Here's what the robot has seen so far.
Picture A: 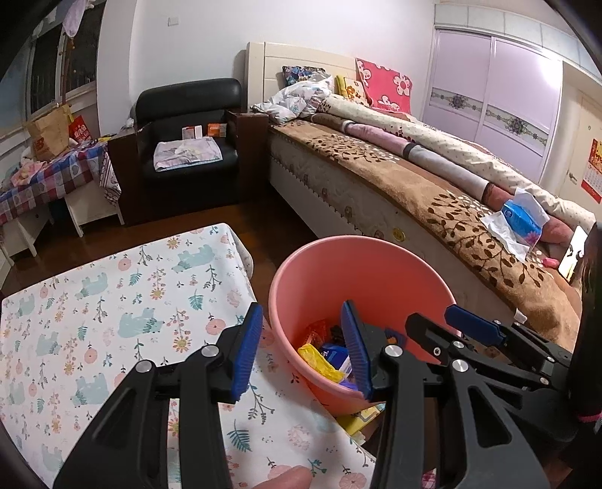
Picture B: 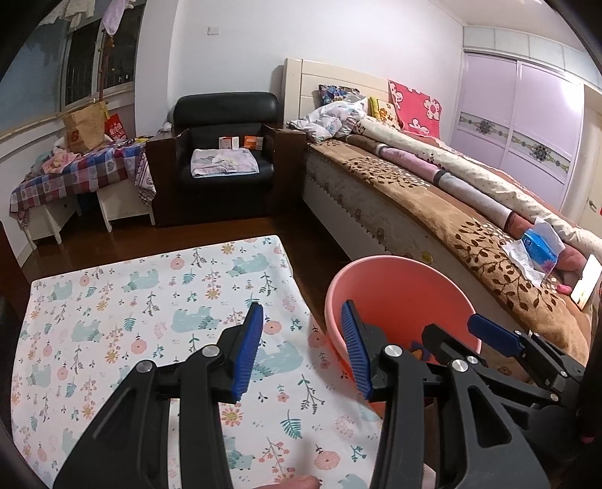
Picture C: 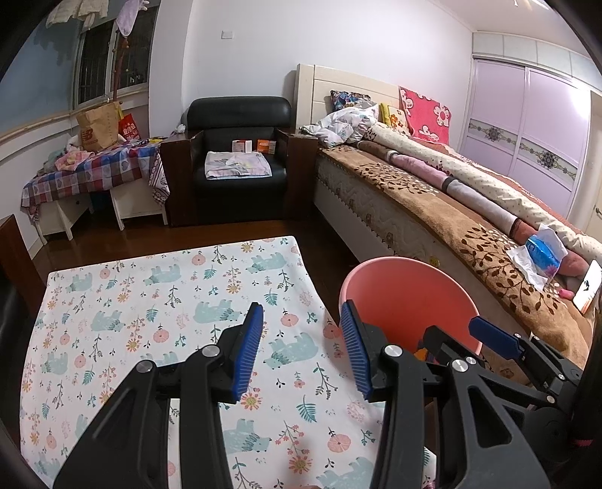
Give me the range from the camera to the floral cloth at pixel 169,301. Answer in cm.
28.7
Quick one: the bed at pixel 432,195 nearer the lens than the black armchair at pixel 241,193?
yes
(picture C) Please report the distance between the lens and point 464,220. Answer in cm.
58.6
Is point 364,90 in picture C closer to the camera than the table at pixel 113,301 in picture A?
no
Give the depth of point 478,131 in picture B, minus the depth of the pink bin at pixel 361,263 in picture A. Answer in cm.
162.2
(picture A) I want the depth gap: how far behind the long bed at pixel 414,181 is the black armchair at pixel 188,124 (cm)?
65.4
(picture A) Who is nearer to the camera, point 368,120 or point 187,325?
point 187,325
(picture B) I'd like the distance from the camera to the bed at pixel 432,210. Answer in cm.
59.8
